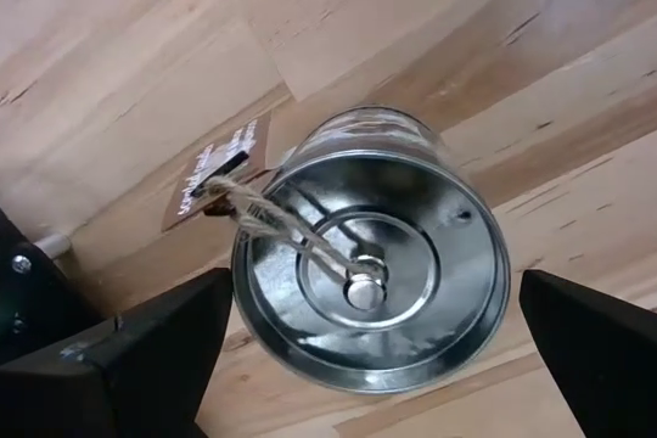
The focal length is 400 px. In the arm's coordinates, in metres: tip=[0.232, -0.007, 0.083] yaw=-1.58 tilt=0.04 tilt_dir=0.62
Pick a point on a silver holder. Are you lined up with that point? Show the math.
Silver holder: pixel (370, 282)
Spot straight below the gripper: (375, 291)
Error right in the picture ~ -0.002 m
Error up in the picture ~ 0.005 m
Picture right, in the arm's axes = (cos(yaw), sin(yaw)) = (cos(-1.58), sin(-1.58)) = (-0.009, -1.000)
Picture up, in the arm's axes = (-sin(yaw), cos(yaw)) = (1.000, -0.009)
Move = error right * picture right + error up * picture up = -0.002 * (-0.009, -1.000) + 0.005 * (1.000, -0.009) = (0.005, 0.002) m
Target = tip + move = (0.232, -0.007) + (0.005, 0.002) = (0.237, -0.005) m
Distance to move = sqrt(0.005**2 + 0.002**2) = 0.005 m
Lined up (within 0.02 m)? 0.005 < 0.02, so yes
